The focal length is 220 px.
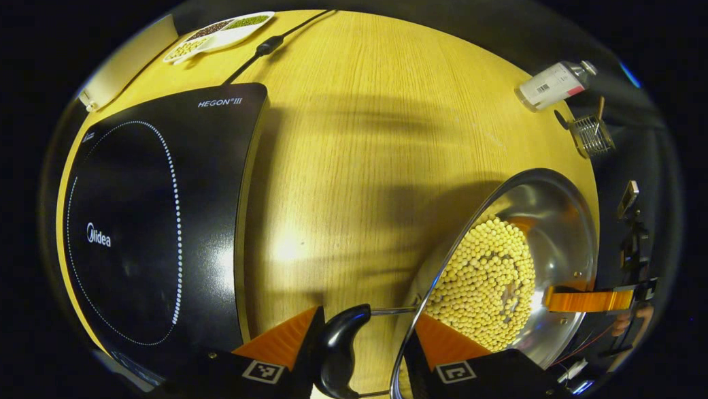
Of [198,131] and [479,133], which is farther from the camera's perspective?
[479,133]

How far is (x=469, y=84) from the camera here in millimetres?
219

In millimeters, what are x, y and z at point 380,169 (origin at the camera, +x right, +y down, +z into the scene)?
(21, -28, 174)

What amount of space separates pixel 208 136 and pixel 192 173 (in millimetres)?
29

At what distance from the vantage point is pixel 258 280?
0.142 m

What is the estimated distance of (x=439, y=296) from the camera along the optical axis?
0.527 feet

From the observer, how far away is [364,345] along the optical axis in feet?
0.478

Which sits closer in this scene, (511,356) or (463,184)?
(511,356)

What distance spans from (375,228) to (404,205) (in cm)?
3.2

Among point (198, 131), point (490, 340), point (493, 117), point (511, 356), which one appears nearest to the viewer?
point (511, 356)

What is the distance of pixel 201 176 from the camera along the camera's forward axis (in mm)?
106

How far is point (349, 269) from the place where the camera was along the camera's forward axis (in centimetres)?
15.5

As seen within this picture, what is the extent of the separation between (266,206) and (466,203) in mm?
172

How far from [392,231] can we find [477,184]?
0.104 m

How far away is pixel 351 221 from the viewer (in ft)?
0.531

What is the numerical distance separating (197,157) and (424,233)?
0.178m

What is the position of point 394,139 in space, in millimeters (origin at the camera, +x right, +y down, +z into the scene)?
(34, -60, 182)

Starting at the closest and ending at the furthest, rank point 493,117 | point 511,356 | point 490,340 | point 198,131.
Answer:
1. point 511,356
2. point 198,131
3. point 490,340
4. point 493,117

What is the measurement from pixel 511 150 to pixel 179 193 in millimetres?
321

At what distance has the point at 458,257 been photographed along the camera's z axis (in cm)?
17.4

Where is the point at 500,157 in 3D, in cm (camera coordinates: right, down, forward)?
(16.4, -5.9, 20.1)

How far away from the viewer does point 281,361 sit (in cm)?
6.7

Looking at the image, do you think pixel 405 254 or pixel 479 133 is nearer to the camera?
pixel 405 254
